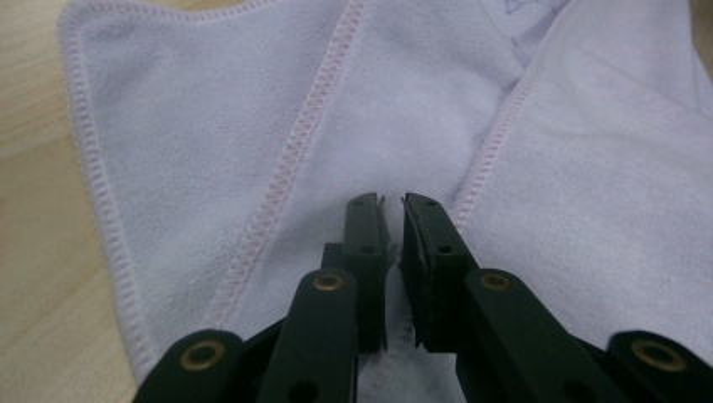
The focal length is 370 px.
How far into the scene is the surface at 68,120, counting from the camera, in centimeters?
10.8 centimeters
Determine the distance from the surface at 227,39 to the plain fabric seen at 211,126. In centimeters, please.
3.9 centimeters
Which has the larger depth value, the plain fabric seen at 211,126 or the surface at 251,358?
The plain fabric seen at 211,126
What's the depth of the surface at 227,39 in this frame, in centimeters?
12.3 centimeters
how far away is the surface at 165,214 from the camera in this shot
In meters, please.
0.090 meters
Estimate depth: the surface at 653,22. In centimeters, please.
21.3 centimeters
